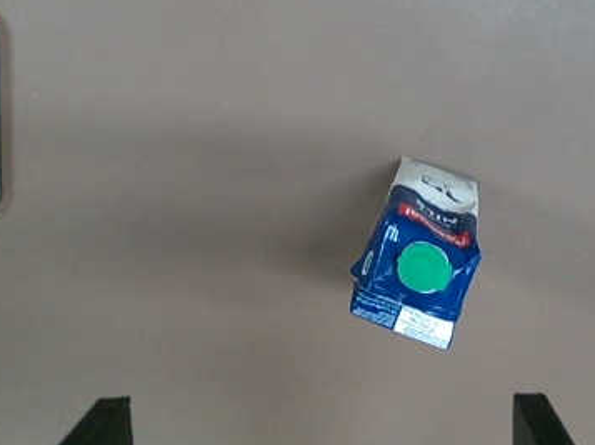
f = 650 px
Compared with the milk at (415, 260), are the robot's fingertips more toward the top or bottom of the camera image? bottom
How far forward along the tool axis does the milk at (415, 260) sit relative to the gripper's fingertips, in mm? about 253 mm
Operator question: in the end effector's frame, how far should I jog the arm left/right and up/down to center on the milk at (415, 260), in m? right 0.046 m, down 0.028 m
